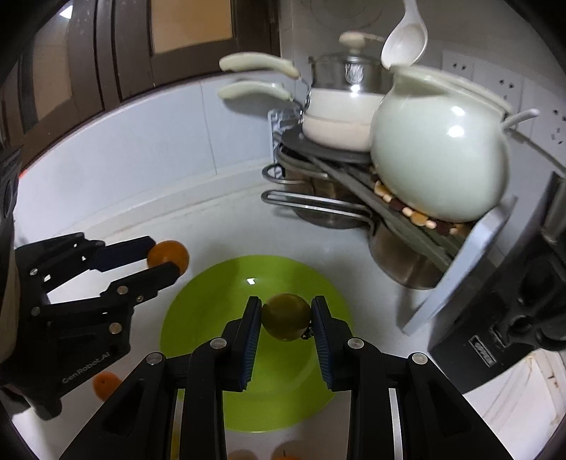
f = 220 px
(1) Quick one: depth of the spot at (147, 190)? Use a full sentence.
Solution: Measured from the camera, the spot at (147, 190) is 38.6 cm away.
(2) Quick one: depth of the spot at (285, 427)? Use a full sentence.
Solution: Measured from the camera, the spot at (285, 427) is 15.8 cm away.
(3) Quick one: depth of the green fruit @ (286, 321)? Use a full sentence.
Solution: Measured from the camera, the green fruit @ (286, 321) is 10.8 cm away.
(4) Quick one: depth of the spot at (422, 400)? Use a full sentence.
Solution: Measured from the camera, the spot at (422, 400) is 4.2 cm away.
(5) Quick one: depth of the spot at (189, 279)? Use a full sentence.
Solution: Measured from the camera, the spot at (189, 279) is 30.0 cm away.
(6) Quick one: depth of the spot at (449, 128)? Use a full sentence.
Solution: Measured from the camera, the spot at (449, 128) is 10.8 cm away.
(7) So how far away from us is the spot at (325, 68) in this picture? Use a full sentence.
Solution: The camera depth at the spot at (325, 68) is 23.2 cm.
